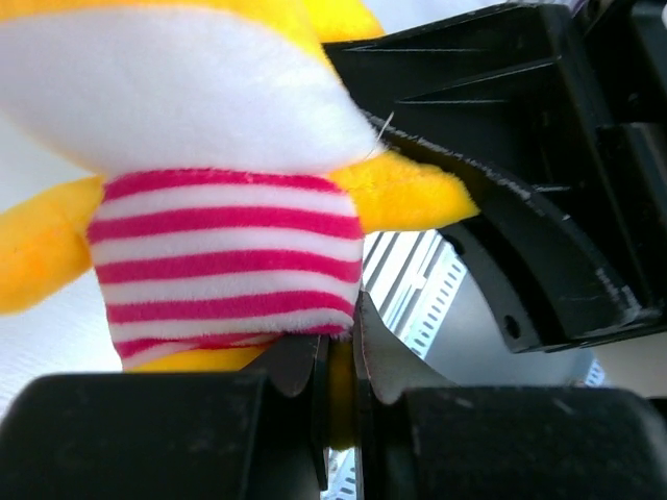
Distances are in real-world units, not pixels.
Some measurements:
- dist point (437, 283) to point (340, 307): 15.2 inches.
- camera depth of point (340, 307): 4.3 inches.
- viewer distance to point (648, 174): 3.9 inches.
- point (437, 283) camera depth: 18.8 inches.
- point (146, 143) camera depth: 3.7 inches.
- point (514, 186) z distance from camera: 4.2 inches.
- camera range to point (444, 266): 19.0 inches.
